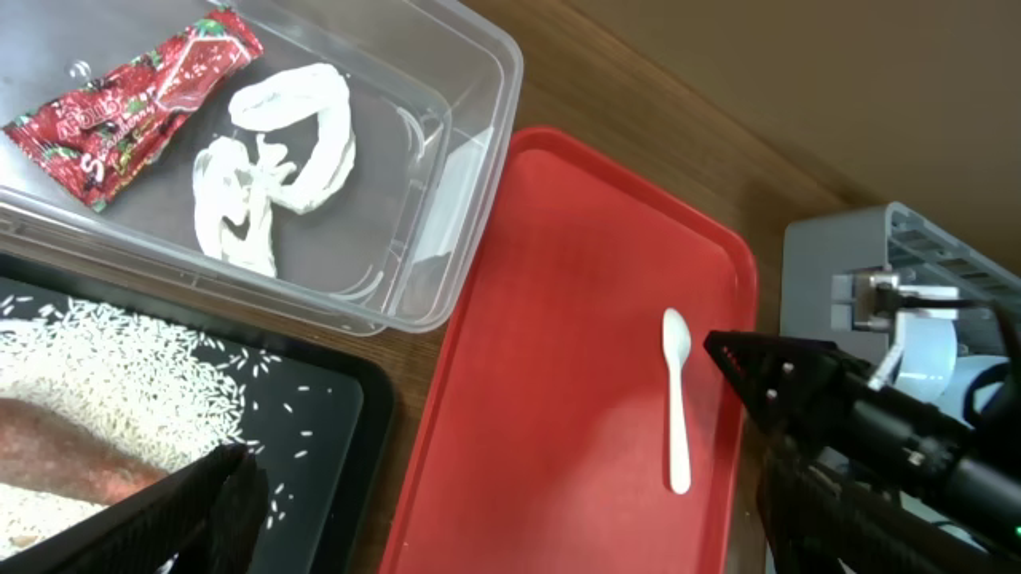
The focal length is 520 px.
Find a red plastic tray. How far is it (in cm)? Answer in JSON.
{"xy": [536, 495], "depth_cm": 38.1}
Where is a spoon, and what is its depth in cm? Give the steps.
Pixel: (675, 327)
Edges: (676, 311), (678, 493)
Span in pixels = sqrt((678 - 676)**2 + (493 - 311)**2) = 182 px
Actual span ~ 15.7 cm
Distance from the camera = focal length * actual span / span in pixels = 520 * 15.7 / 182 = 44.9 cm
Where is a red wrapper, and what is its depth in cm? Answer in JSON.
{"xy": [98, 134], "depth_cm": 27.4}
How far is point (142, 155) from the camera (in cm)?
28.1
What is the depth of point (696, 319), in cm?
48.1
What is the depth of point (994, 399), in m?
0.291
